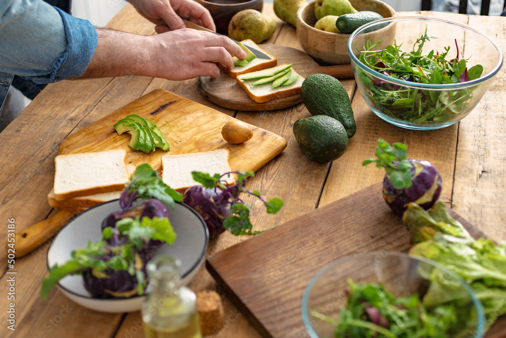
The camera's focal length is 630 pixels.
Compute the depth of the glass bowl of salad located at [423, 70] in camera coordinates.
=> 99.0 centimetres
Distance from camera to the slice of white bread located at [89, 174]: does it exceed 200 centimetres?
=> nope
quick q: the spot at pixel [261, 194] farther from cam than the ceramic bowl located at [91, 230]?
=> yep
Camera-wise, the spot at pixel [415, 102] or the spot at pixel [207, 185], which is closer?
=> the spot at pixel [207, 185]
